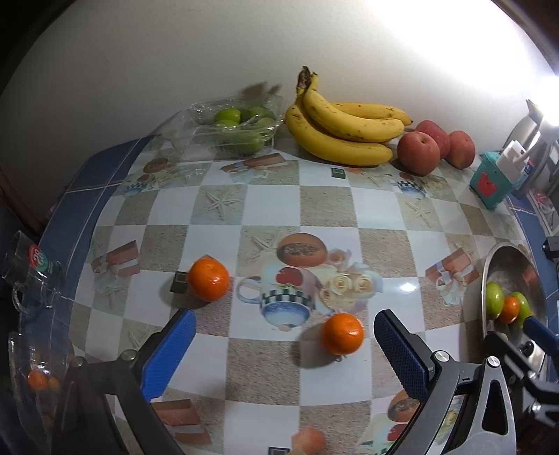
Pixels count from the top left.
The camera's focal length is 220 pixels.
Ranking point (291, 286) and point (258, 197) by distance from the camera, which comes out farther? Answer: Point (258, 197), I'd say.
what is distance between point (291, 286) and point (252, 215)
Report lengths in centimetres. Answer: Somewhere around 9.6 centimetres.
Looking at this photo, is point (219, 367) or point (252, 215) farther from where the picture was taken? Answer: The more distant is point (252, 215).
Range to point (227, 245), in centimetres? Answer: I'd estimate 22.9 centimetres.
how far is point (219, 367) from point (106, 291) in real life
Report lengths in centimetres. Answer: approx 17.9 centimetres
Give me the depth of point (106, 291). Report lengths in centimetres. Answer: Looks like 20.1 centimetres.
